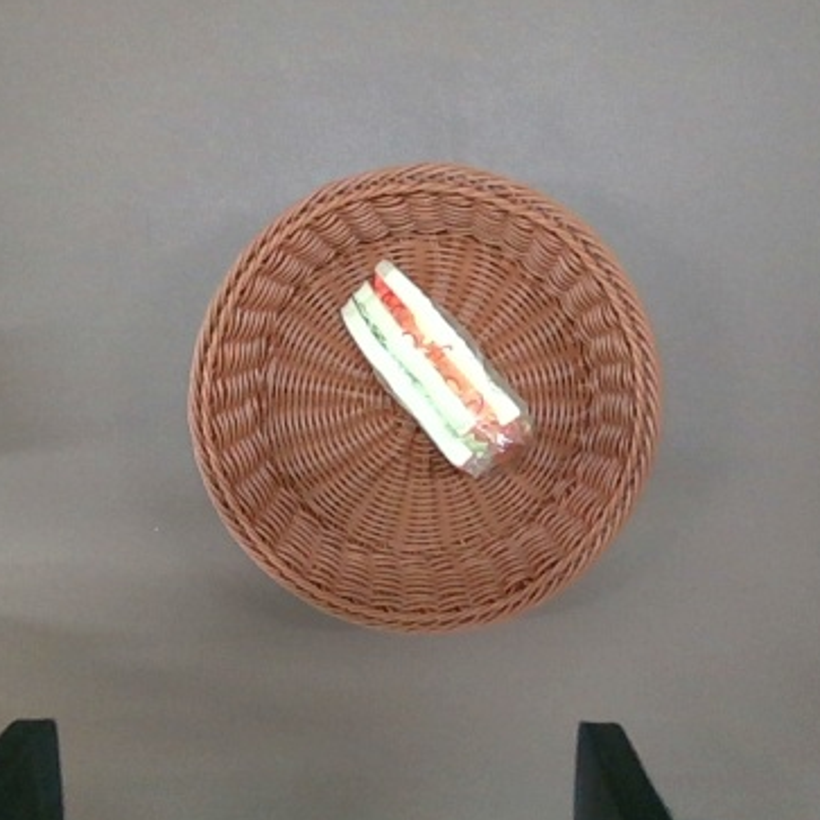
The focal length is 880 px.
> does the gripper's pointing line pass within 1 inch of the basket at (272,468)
no
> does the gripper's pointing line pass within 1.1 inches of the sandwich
no
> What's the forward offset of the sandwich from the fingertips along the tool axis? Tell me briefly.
13.6 inches forward.
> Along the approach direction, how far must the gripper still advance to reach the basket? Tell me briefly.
About 17.0 inches, forward only.
